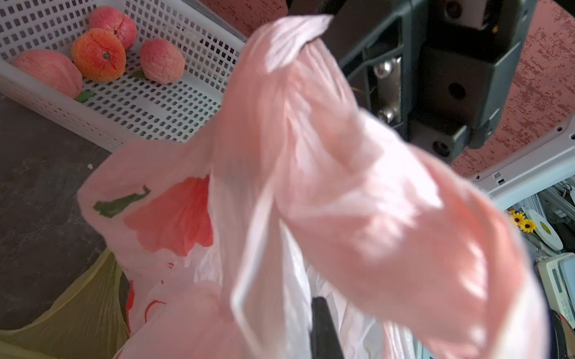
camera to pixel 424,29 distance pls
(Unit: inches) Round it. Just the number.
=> 4
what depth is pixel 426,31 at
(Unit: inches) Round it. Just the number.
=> 4
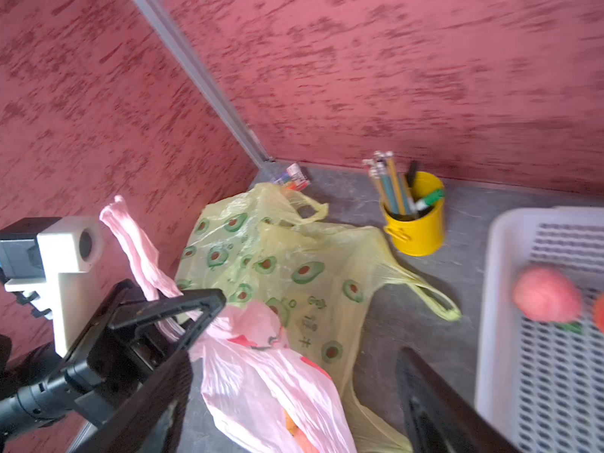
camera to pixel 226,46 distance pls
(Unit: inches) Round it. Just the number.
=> 21
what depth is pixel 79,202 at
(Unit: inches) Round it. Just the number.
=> 20
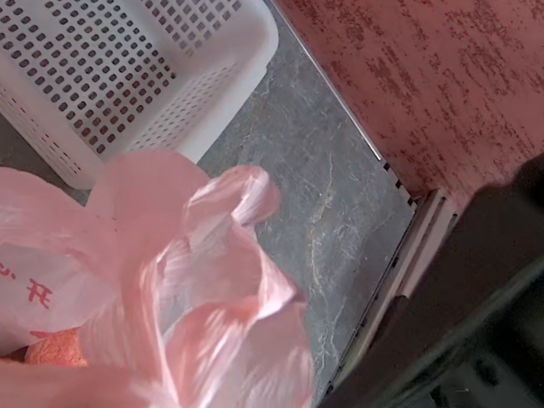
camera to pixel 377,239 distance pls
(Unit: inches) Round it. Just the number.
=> 26
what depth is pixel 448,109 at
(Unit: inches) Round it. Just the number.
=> 29
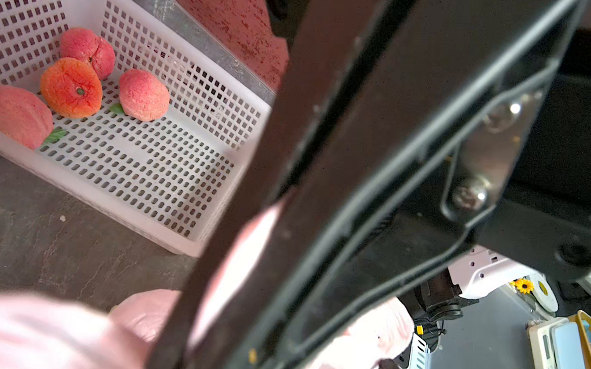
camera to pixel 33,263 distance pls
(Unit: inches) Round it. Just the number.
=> 13
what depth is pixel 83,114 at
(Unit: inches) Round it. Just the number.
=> 16
